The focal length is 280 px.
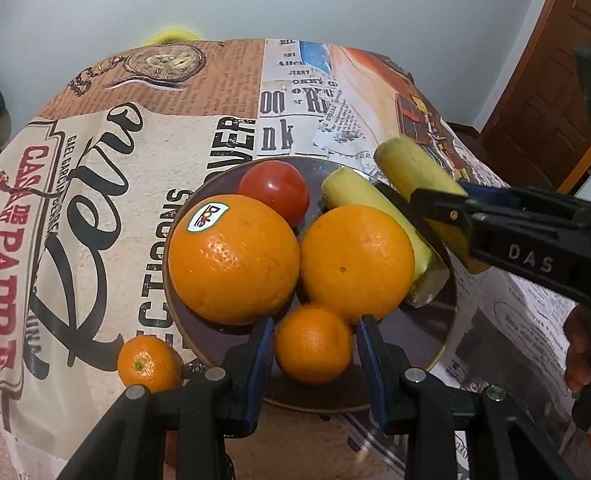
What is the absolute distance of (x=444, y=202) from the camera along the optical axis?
138 millimetres

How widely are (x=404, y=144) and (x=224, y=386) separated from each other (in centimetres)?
18.2

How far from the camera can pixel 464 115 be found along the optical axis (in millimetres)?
1642

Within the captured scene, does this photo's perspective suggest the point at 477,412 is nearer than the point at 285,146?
Yes

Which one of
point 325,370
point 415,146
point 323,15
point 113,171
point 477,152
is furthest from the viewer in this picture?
point 477,152

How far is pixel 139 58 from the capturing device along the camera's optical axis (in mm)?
302

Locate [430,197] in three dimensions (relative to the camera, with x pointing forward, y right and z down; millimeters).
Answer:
(151, 80, -26)

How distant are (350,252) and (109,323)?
149 mm

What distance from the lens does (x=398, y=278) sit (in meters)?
0.131

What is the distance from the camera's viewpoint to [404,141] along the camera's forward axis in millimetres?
178

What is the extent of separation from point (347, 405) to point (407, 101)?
1.362 feet

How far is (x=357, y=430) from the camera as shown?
4.74 inches

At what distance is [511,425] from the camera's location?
0.043m

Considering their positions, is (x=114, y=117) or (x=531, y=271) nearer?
(x=531, y=271)

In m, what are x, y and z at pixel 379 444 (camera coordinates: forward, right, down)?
(0.115, 0.043, 0.112)

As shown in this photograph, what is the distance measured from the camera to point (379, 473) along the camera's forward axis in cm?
10.3

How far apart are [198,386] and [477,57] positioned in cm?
206.3

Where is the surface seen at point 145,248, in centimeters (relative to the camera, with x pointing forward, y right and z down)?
(17.1, -10.4, 0.5)

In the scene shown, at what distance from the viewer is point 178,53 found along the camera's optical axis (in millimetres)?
345

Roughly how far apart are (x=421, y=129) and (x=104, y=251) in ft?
1.290

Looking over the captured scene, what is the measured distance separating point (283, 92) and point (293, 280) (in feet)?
0.967

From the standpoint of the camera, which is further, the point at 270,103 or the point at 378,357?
the point at 270,103

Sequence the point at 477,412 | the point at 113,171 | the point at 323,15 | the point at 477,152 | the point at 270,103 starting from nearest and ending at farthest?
the point at 477,412 → the point at 113,171 → the point at 270,103 → the point at 323,15 → the point at 477,152
